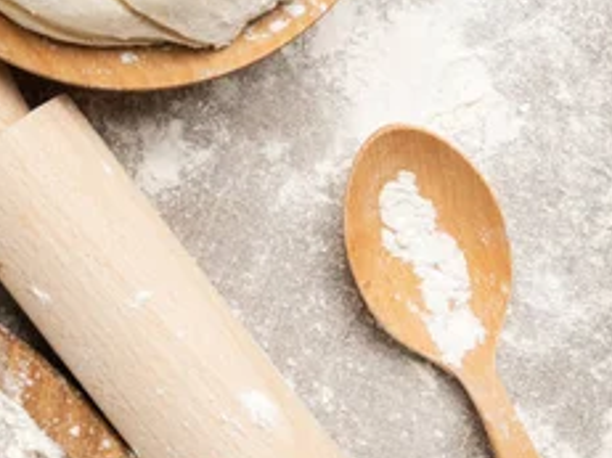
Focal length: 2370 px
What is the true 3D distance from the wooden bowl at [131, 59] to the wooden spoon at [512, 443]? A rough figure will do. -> ~182 mm.
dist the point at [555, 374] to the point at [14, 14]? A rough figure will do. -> ~221 mm.
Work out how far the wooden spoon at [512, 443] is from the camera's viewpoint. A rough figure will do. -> ~807 mm.
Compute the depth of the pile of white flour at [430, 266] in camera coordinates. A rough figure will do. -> ~812 mm.
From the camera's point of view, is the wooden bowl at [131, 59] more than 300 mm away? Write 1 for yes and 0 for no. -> 1
